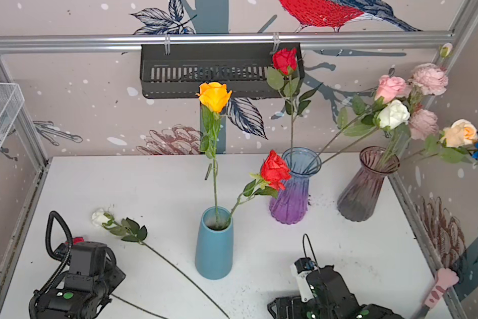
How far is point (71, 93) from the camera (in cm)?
110.8
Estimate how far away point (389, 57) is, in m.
1.030
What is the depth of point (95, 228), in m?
1.056
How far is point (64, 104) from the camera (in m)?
1.136
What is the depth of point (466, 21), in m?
0.909
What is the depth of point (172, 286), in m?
0.949
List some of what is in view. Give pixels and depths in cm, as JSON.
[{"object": "smoky pink glass vase", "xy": [358, 197], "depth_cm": 101.4}, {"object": "dark red rose flower", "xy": [283, 75], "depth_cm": 86.9}, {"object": "cream peach rose stem", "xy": [454, 143], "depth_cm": 69.1}, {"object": "pink carnation flower stem", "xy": [423, 123], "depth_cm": 86.3}, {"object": "teal ceramic vase", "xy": [214, 261], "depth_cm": 94.4}, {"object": "pink rose flower", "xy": [389, 89], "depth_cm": 77.5}]
